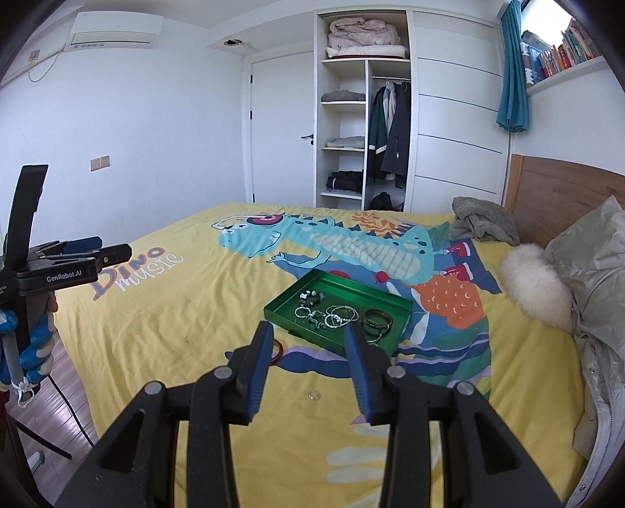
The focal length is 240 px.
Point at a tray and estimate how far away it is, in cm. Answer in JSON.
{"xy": [352, 291], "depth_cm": 64.5}
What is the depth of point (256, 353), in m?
0.09
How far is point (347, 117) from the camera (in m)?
1.94
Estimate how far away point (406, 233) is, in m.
1.03
